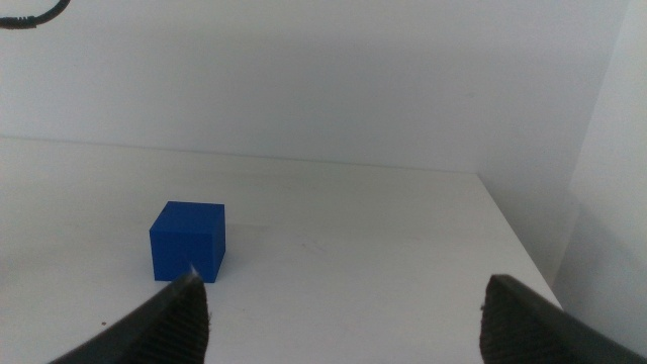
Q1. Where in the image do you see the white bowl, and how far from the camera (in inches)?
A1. I can't find the white bowl in this picture.

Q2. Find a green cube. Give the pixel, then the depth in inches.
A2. This image doesn't seem to have a green cube in it.

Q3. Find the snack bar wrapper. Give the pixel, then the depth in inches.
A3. I can't see the snack bar wrapper here.

Q4. Find a blue cube. Give the pixel, then the depth in inches.
A4. (187, 241), 14.6 in

